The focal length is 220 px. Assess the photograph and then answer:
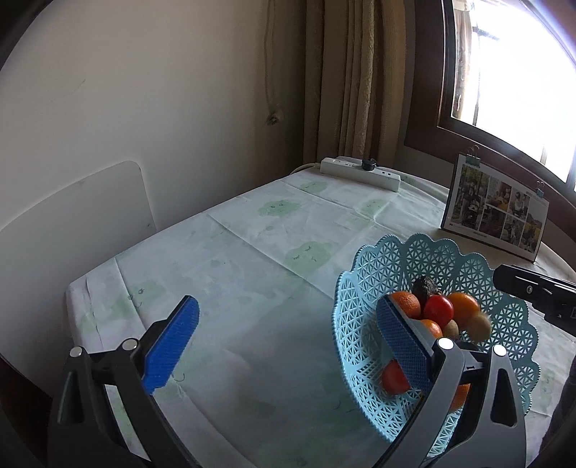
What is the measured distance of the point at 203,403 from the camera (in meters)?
0.117

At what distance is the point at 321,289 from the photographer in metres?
0.217

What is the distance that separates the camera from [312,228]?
0.306 meters

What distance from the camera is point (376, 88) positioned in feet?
1.925

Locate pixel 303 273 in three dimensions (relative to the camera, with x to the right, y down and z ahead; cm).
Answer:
(1.9, 4.0, 23.4)

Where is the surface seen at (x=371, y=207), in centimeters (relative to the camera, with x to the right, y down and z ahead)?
(14.9, -5.0, 36.5)

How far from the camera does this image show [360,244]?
0.915 feet

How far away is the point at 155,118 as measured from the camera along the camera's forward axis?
1.395 ft

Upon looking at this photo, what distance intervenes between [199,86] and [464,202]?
677 millimetres

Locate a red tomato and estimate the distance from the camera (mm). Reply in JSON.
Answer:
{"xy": [438, 311], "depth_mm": 134}

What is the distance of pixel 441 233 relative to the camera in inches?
12.45

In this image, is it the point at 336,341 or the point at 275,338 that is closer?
the point at 336,341

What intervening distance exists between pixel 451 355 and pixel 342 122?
31.32 inches

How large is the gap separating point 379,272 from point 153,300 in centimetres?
22.4

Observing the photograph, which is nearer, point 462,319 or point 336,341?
point 336,341

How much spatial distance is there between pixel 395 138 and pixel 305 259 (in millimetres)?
679

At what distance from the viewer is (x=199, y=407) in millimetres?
114

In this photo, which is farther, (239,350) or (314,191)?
(314,191)
